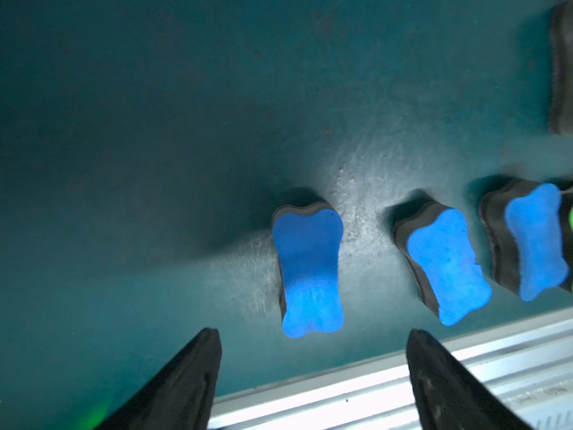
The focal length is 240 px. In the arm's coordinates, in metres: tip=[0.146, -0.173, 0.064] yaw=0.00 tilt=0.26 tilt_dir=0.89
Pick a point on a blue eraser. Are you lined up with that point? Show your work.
Blue eraser: pixel (309, 268)
Where the gripper would land: (303, 288)
Gap right in the picture ≈ 0.004 m
Gap up in the picture ≈ 0.011 m
Picture right, in the arm's axes = (cos(yaw), sin(yaw)) = (cos(0.00), sin(0.00)) = (1.000, 0.000)
Picture up, in the arm's axes = (-sin(yaw), cos(yaw)) = (0.000, 1.000)
Move = gap right × picture right + gap up × picture up = 0.004 × (1.000, 0.000) + 0.011 × (0.000, 1.000) = (0.004, 0.011) m
New position = tip + move = (0.146, -0.173) + (0.004, 0.011) = (0.150, -0.162) m
Length of the move = √(0.004² + 0.011²) = 0.012 m
Lined up (within 0.02 m)? 0.012 < 0.02, so yes
